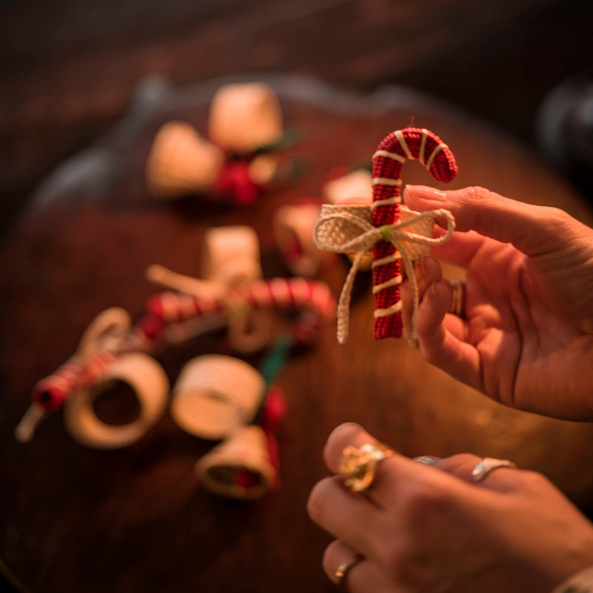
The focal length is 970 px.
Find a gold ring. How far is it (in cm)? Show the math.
Position in the image: (362, 465)
Endpoints: (344, 484), (381, 444)
Apparent span = √((381 - 344)² + (484 - 444)²) = 54 px
Actual span ≈ 2.5 cm
Distance = focal length × actual span / apparent span = 970 × 2.5 / 54 = 44.9 cm
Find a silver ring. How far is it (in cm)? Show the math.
Position in the image: (489, 467)
Endpoints: (471, 473), (511, 461)
Apparent span = √((511 - 471)² + (473 - 461)²) = 42 px
Actual span ≈ 1.9 cm
Distance = focal length × actual span / apparent span = 970 × 1.9 / 42 = 43.9 cm
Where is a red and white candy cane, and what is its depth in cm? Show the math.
Position in the image: (390, 212)
Endpoints: (376, 338), (413, 127)
Apparent span = √((413 - 376)² + (338 - 127)²) = 214 px
Actual span ≈ 9.8 cm
Distance = focal length × actual span / apparent span = 970 × 9.8 / 214 = 44.4 cm
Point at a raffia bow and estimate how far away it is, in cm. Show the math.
Position in the image: (365, 236)
Endpoints: (317, 247), (449, 238)
Apparent span = √((449 - 317)² + (247 - 238)²) = 132 px
Actual span ≈ 6.2 cm
Distance = focal length × actual span / apparent span = 970 × 6.2 / 132 = 45.6 cm
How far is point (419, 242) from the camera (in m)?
0.45
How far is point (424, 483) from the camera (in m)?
0.41
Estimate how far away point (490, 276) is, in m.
0.51
